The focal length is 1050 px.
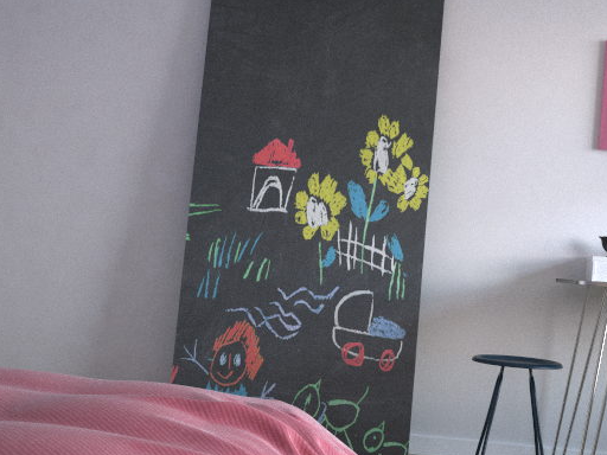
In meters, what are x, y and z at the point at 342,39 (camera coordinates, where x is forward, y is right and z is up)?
(4.27, 0.16, 0.76)

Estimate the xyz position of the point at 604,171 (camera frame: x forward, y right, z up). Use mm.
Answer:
(4159, 1205, 226)

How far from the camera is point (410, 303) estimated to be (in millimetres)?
4081

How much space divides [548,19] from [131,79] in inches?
68.7

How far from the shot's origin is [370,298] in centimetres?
411

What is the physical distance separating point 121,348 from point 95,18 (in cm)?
140

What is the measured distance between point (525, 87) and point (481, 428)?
54.7 inches

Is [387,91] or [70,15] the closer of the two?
[387,91]

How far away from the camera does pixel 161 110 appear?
4434mm

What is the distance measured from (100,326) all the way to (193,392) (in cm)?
238

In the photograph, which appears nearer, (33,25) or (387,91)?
(387,91)

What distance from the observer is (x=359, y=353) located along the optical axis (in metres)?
4.08

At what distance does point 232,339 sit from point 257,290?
0.21 metres

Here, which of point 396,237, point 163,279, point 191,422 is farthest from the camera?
point 163,279

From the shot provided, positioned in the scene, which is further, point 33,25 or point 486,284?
point 33,25

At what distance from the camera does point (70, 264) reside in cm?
447

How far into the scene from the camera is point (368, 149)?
4188 mm

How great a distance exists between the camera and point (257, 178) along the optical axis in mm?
4234

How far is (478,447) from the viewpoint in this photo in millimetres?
3881

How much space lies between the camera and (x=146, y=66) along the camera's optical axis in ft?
14.6

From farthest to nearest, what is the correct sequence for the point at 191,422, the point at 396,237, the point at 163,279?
the point at 163,279, the point at 396,237, the point at 191,422

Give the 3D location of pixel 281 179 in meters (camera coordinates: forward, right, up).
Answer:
(4.22, -0.09, 0.19)

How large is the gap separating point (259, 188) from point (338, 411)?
0.94 m
